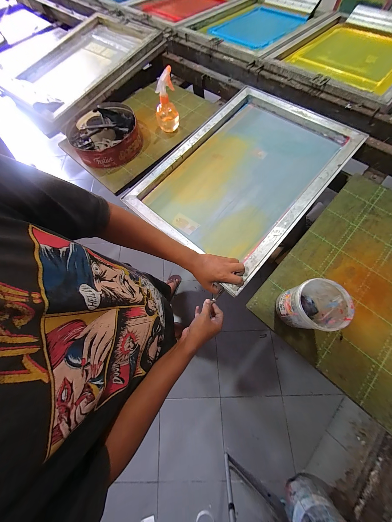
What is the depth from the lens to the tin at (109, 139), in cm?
65.0
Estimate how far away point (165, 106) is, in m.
0.605
